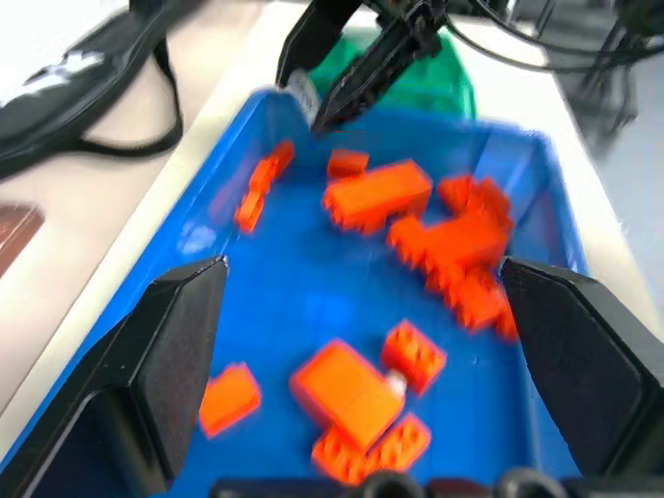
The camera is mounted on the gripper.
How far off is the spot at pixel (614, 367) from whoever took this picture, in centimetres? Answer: 6.4 cm
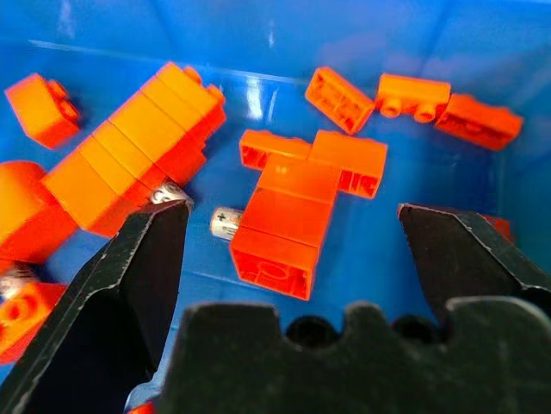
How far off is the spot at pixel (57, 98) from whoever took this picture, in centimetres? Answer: 18.0 cm
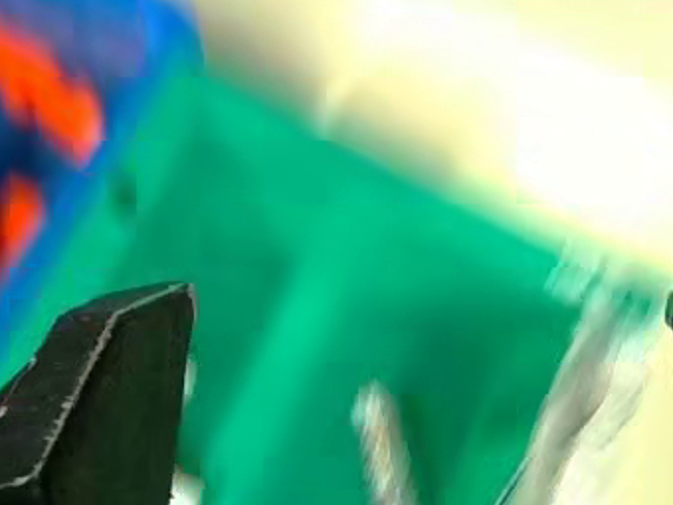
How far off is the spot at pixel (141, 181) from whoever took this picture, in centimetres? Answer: 16.5 cm
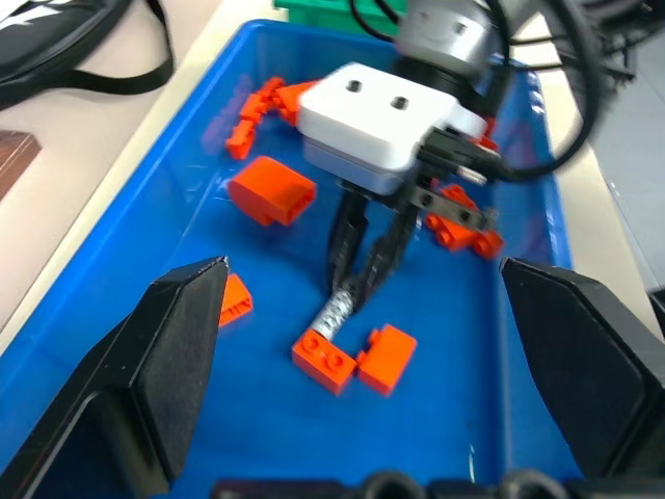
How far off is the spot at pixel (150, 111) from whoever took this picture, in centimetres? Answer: 33.3 cm
